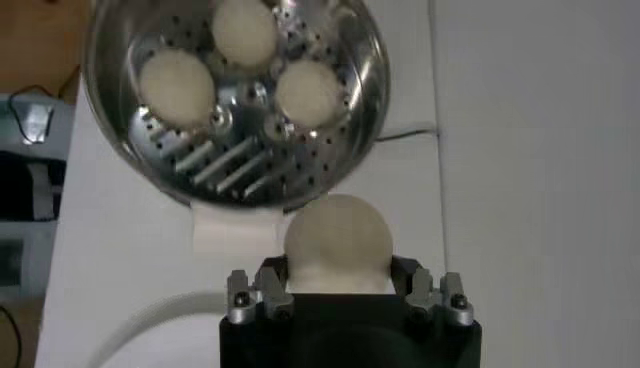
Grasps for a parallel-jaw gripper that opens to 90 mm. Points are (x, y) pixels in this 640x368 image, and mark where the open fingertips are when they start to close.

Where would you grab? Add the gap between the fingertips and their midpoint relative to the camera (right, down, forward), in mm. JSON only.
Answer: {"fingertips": [[137, 106], [219, 79]], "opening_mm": 90, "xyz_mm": [-157, -102, 356]}

